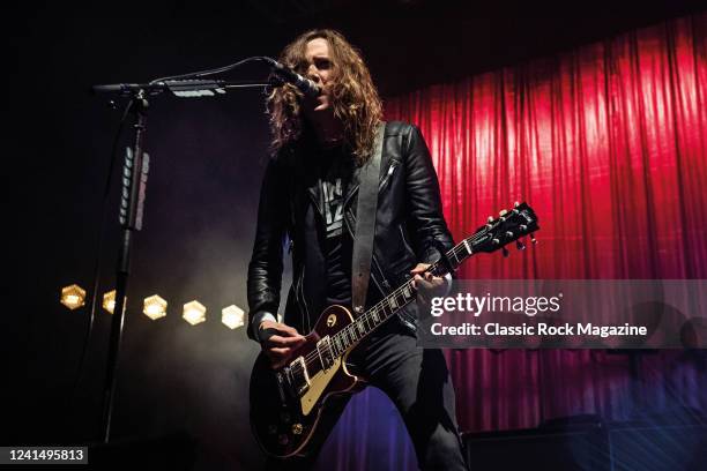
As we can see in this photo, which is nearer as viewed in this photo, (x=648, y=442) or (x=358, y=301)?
(x=358, y=301)

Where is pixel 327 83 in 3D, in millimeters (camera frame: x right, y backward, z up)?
(-115, -2529, 673)

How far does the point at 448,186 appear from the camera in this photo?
5.45 m

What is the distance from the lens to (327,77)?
256 cm

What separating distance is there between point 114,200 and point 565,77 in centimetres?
401

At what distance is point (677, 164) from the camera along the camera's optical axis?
447 centimetres

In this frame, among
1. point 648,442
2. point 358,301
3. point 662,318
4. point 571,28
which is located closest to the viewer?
point 358,301

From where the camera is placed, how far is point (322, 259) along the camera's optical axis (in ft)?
7.50

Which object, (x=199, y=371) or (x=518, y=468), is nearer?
(x=518, y=468)

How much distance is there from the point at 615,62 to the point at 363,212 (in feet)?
12.7

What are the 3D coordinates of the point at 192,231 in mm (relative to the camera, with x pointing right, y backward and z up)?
(-1330, -4711, 33)

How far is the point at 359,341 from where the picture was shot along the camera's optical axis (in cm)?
205

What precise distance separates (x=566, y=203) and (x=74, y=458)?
14.5 feet

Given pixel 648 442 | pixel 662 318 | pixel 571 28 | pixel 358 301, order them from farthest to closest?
pixel 571 28
pixel 662 318
pixel 648 442
pixel 358 301

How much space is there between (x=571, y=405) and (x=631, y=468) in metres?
1.88

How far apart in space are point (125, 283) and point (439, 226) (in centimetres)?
118

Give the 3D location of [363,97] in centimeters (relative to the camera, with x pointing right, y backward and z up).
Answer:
(4, -259, 63)

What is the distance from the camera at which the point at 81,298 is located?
380 cm

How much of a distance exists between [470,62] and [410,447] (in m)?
3.65

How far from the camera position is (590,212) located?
4727 mm

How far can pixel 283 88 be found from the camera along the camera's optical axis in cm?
280

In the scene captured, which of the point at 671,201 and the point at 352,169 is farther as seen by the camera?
the point at 671,201

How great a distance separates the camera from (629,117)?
4785 millimetres
